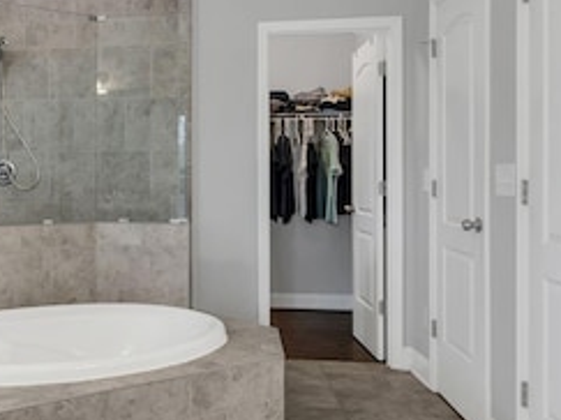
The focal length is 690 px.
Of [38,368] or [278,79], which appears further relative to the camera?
[278,79]

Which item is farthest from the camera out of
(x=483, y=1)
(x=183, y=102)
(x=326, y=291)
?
(x=326, y=291)

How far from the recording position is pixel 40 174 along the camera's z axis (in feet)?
10.6

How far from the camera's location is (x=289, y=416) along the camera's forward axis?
11.0ft

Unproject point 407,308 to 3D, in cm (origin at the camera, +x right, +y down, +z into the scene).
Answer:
(68, 57, 425)

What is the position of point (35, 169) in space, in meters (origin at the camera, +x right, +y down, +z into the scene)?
(-1.20, -0.20, 3.23)

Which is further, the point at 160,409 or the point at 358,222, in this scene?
the point at 358,222

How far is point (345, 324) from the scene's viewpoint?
19.2ft

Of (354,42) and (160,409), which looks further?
(354,42)

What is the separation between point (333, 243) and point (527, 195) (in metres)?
3.97

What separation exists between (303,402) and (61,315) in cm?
133

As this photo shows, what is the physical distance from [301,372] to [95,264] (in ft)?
4.75

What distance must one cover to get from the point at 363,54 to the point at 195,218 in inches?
63.1

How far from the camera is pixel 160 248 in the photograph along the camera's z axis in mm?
3494

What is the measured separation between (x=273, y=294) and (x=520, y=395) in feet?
12.8

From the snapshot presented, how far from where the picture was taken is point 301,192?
6.40 m

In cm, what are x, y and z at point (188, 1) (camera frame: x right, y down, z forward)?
(-55, -121, 402)

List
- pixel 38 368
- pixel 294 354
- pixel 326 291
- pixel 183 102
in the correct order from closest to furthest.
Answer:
pixel 38 368 < pixel 183 102 < pixel 294 354 < pixel 326 291

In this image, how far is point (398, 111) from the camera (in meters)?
4.20

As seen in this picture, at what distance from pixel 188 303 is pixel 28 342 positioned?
38.2 inches

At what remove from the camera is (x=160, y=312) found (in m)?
3.12

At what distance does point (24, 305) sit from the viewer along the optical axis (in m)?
3.11

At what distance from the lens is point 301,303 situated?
656 cm
